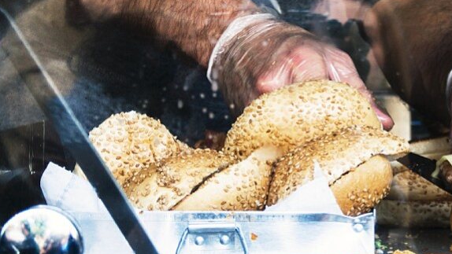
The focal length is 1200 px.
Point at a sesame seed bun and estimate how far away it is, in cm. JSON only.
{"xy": [298, 117], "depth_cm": 98.5}
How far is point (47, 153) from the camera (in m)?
0.896
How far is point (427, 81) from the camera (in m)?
1.190
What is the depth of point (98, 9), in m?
0.998
